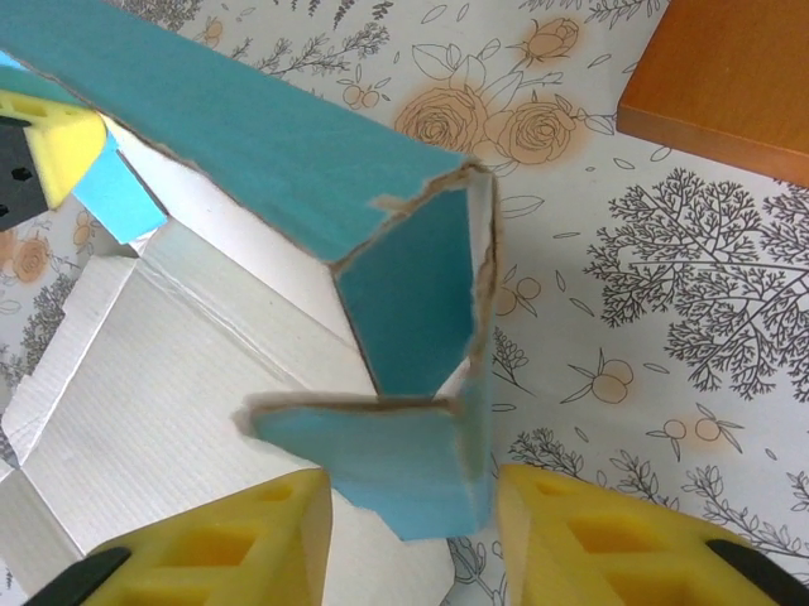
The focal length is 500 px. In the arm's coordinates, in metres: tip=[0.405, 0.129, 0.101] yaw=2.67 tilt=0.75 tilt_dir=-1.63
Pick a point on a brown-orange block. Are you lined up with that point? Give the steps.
Brown-orange block: pixel (717, 89)
Where the gripper would land, going straight down: (500, 458)
Error right in the image ≈ 0.078 m
Error up in the image ≈ 0.111 m
Image right, in the arm's axes = (cos(yaw), sin(yaw)) = (cos(2.67), sin(2.67)) = (-0.891, 0.454)
Image up, in the arm's axes = (-sin(yaw), cos(yaw)) = (-0.454, -0.891)
Move = error right * image right + error up * image up = 0.078 * (-0.891, 0.454) + 0.111 * (-0.454, -0.891) = (-0.120, -0.063) m
Goal = tip + move = (0.405, 0.129) + (-0.120, -0.063) = (0.285, 0.066) m
Length of the move = sqrt((-0.120)^2 + (-0.063)^2) = 0.136 m
Lined up (within 0.02 m)? 0.136 >= 0.02, so no
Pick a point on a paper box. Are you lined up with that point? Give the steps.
Paper box: pixel (156, 354)
Where the gripper would land, going straight down: (500, 458)
Error right in the image ≈ -0.165 m
Error up in the image ≈ 0.047 m
Image right, in the arm's axes = (cos(yaw), sin(yaw)) = (cos(2.67), sin(2.67)) = (-0.891, 0.454)
Image up, in the arm's axes = (-sin(yaw), cos(yaw)) = (-0.454, -0.891)
Move = error right * image right + error up * image up = -0.165 * (-0.891, 0.454) + 0.047 * (-0.454, -0.891) = (0.126, -0.117) m
Goal = tip + move = (0.405, 0.129) + (0.126, -0.117) = (0.531, 0.012) m
Length of the move = sqrt(0.126^2 + (-0.117)^2) = 0.172 m
Lined up (within 0.02 m)? 0.172 >= 0.02, so no
